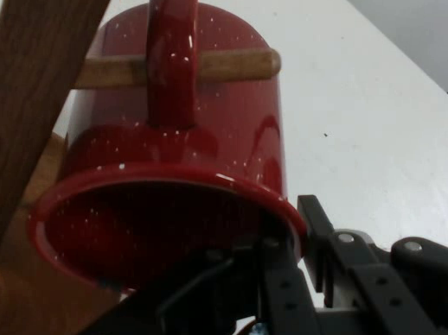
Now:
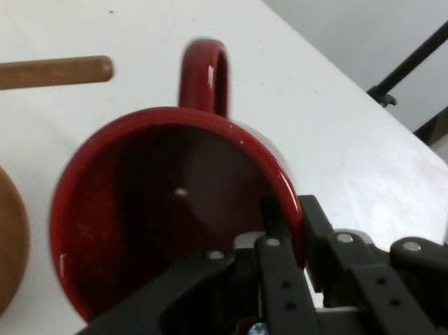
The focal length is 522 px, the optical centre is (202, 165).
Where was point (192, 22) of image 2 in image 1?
[273, 19]
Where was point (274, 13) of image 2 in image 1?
[354, 11]
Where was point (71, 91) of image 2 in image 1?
hidden
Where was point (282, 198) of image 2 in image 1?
moved
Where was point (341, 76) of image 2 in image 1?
[425, 79]
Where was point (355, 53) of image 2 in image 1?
[420, 56]
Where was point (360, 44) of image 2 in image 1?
[426, 46]
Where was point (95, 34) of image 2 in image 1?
hidden
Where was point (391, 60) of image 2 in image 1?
out of view
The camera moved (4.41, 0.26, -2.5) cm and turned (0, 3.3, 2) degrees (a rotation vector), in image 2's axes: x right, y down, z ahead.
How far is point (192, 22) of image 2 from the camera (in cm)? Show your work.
Match in image 1: (273, 19)
Lens distortion: small
Without the rotation = (273, 19) rotated by (0, -3.3, -2) degrees = (237, 18)
Parallax in x = 237 − 192 = 45 px
Pixels from centre = 237 − 202 = 35 px
Depth = (focal length × move right − pixels from centre × move ahead) / parallax = (522 × 4.41 − 35 × (-2.5)) / 45 = (2302.02 − (-87.5)) / 45 = 2389.52 / 45 = 53.1 cm
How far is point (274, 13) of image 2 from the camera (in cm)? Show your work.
Match in image 1: (354, 11)
Lens distortion: small
Without the rotation = (354, 11) rotated by (0, -3.3, -2) degrees = (317, 9)
Parallax in x = 317 − 274 = 43 px
Pixels from centre = 317 − 202 = 115 px
Depth = (focal length × move right − pixels from centre × move ahead) / parallax = (522 × 4.41 − 115 × (-2.5)) / 43 = (2302.02 − (-287.5)) / 43 = 2589.52 / 43 = 60.2 cm
